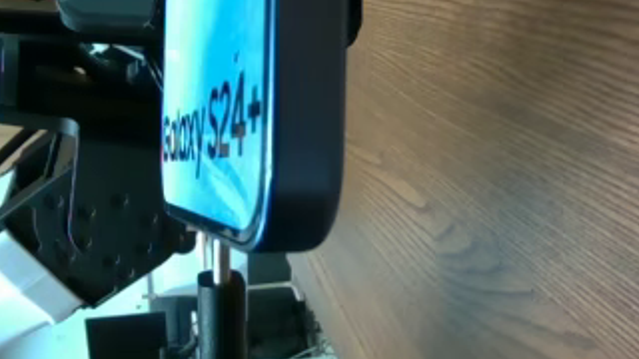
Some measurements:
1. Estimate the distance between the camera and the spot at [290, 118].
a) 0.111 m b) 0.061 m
b)
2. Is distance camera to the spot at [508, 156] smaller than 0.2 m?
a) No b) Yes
a)
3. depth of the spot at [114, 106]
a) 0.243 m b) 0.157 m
a)
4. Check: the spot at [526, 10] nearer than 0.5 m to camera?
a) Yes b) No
a)
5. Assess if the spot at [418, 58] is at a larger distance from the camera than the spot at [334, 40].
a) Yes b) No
a)
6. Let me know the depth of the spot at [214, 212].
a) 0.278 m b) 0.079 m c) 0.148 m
b)
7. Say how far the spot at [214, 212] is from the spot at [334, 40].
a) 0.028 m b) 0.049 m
a)
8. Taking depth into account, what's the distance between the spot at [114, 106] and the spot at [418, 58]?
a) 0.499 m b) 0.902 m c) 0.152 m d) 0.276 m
d)
